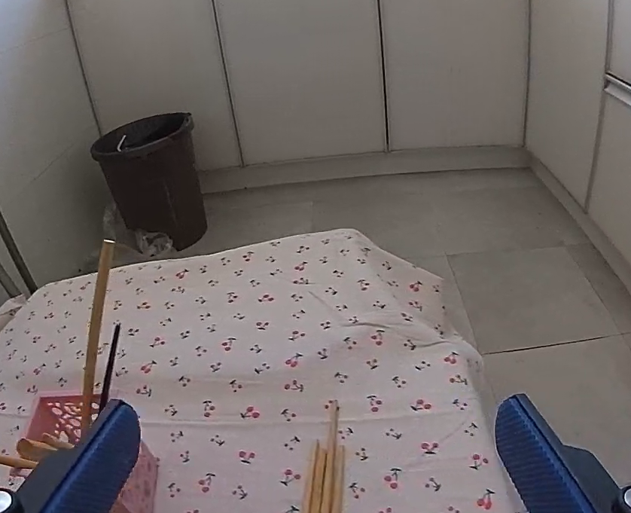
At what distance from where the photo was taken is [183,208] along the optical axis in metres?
1.084

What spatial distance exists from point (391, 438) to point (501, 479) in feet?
0.324

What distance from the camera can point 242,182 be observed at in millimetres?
1317

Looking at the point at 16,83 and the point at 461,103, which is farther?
the point at 461,103

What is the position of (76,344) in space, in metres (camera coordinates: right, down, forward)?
(-0.281, 0.101, 0.488)

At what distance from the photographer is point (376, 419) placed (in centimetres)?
37.7

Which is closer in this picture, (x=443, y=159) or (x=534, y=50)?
(x=534, y=50)

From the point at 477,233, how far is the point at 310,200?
18.00 inches

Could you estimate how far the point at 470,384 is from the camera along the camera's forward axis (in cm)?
40.2

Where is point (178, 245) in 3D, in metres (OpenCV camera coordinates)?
(-0.334, -0.029, 1.103)

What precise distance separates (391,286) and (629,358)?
0.512 m

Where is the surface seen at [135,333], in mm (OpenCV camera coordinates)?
(-203, 85, 491)

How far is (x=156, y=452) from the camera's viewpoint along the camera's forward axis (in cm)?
37.1

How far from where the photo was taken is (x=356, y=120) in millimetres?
1205

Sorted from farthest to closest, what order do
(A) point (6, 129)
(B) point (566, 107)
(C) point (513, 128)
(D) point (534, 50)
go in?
(C) point (513, 128) > (D) point (534, 50) > (B) point (566, 107) > (A) point (6, 129)

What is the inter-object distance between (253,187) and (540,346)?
89.7 cm

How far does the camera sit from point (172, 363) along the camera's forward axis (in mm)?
449

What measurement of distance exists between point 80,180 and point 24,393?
798 millimetres

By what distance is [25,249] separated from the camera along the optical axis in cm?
84.8

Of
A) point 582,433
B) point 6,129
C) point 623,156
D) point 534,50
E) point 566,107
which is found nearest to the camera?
point 582,433

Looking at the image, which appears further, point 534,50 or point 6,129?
point 534,50

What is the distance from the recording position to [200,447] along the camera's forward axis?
372 mm

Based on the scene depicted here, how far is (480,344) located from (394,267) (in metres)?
0.309
